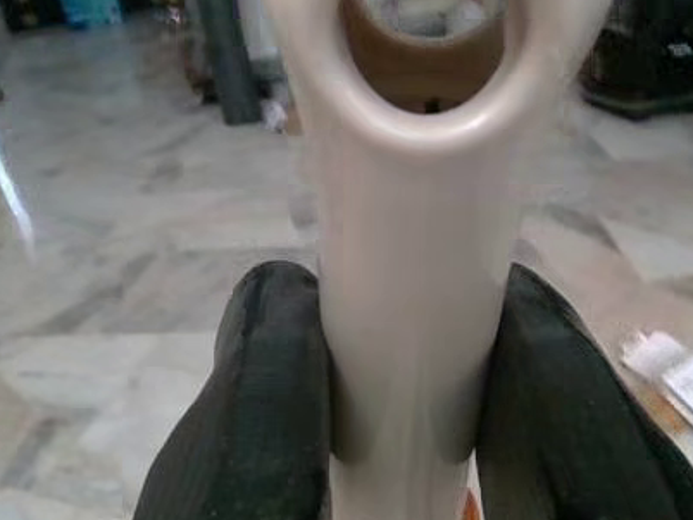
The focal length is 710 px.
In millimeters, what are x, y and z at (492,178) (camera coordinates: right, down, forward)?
(13, -7, 64)

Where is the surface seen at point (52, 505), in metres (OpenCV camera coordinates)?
(-0.440, 0.367, 1.054)

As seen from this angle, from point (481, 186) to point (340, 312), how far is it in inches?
0.86

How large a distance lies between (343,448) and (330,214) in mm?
34

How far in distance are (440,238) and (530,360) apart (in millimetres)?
20

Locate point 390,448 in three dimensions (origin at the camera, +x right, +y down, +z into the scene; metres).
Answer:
(0.005, 0.023, 0.086)

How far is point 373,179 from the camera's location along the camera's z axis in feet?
0.208

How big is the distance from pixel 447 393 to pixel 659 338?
1196mm

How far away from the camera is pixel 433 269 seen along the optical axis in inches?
2.68

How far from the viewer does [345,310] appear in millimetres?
75

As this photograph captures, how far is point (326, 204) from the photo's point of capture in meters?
0.070

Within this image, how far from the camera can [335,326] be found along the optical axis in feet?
0.257

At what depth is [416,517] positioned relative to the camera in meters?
0.097

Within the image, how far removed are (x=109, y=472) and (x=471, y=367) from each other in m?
1.131

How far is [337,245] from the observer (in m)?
0.071

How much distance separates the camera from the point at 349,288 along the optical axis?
7.3 centimetres

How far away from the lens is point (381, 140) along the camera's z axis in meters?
0.061
